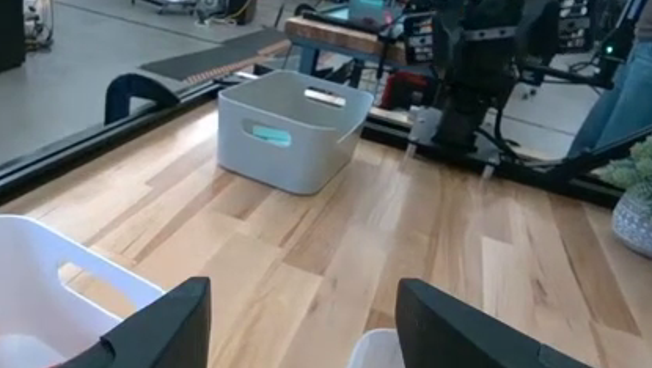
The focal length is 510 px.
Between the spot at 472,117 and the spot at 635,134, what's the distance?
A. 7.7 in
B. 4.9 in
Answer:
A
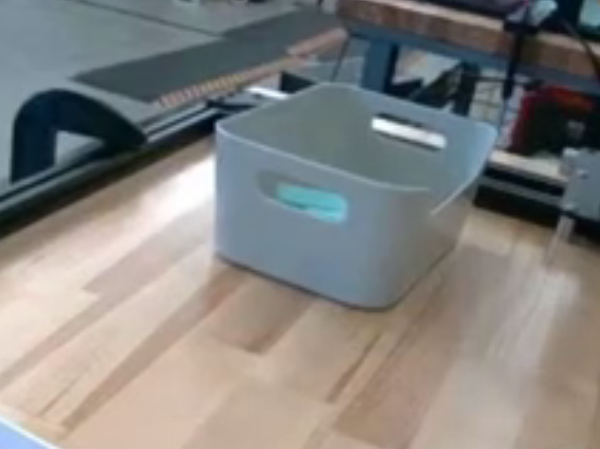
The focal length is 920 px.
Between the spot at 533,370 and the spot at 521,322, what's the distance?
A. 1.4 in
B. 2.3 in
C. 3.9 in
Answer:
B
